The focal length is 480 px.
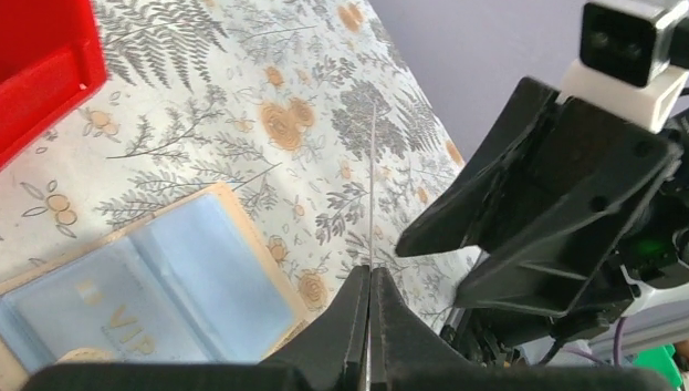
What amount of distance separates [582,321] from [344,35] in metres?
0.417

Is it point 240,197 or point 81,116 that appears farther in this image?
point 240,197

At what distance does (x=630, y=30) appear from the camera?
22.2 centimetres

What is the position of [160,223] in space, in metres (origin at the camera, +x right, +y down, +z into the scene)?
(-0.099, 0.015, 0.265)

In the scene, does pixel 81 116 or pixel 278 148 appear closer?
pixel 81 116

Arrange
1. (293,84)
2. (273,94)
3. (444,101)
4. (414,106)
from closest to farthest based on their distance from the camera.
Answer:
1. (273,94)
2. (293,84)
3. (414,106)
4. (444,101)

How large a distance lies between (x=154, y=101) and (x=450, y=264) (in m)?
0.351

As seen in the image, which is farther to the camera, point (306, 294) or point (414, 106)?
point (414, 106)

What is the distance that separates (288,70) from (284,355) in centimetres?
40.3

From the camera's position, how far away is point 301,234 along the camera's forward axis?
0.362 metres

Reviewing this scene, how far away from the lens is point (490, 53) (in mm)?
720

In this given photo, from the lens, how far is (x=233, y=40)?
41.2 centimetres

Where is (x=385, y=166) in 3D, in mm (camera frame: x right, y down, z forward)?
(45, -31, 518)

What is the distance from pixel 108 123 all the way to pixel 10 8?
0.236 ft

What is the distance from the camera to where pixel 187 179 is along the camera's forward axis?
12.05 inches

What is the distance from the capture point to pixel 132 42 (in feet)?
1.061

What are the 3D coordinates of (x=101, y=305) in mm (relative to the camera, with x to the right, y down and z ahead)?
(-111, 50, 222)

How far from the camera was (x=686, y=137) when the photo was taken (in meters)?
0.270

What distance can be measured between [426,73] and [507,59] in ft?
0.416

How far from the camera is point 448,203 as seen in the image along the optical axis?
23.6cm

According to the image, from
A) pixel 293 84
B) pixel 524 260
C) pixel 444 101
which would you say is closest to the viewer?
pixel 524 260

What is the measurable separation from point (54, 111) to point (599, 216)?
0.832 feet

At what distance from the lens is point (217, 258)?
281 millimetres
